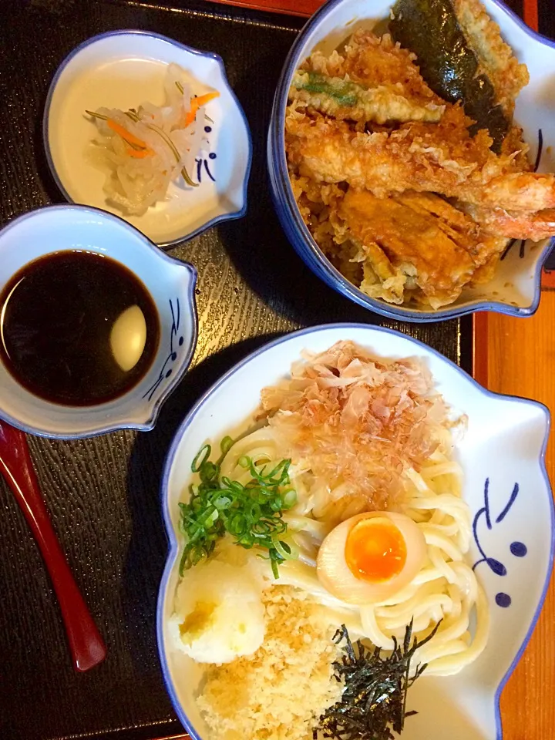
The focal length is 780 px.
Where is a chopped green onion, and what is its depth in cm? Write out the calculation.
Position in the image: (236, 509)
Endpoints: (180, 511), (294, 502)
Apparent size = √((294 - 180)² + (511 - 502)²) = 114 px
True size ≈ 4.7 cm
Depth = focal length · true size / apparent size = 780 · 4.7 / 114 = 32.2 cm
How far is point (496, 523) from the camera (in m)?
0.35
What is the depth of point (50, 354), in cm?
32.2
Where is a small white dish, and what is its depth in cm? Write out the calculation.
Position in the image: (134, 86)
Endpoints: (65, 58), (245, 211)
Apparent size = √((245 - 65)² + (211 - 58)²) = 236 px
True size ≈ 10.2 cm
Depth = focal length · true size / apparent size = 780 · 10.2 / 236 = 33.7 cm
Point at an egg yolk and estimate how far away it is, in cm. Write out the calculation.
Position in the image: (375, 549)
Endpoints: (371, 518), (378, 582)
Apparent size = √((378 - 371)² + (582 - 518)²) = 64 px
True size ≈ 2.7 cm
Depth = focal length · true size / apparent size = 780 · 2.7 / 64 = 32.9 cm
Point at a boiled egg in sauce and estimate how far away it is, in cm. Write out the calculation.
Position in the image: (371, 556)
Endpoints: (319, 580), (422, 533)
Apparent size = √((422 - 319)² + (580 - 533)²) = 113 px
True size ≈ 4.7 cm
Depth = focal length · true size / apparent size = 780 · 4.7 / 113 = 32.4 cm
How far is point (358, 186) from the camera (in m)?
0.32
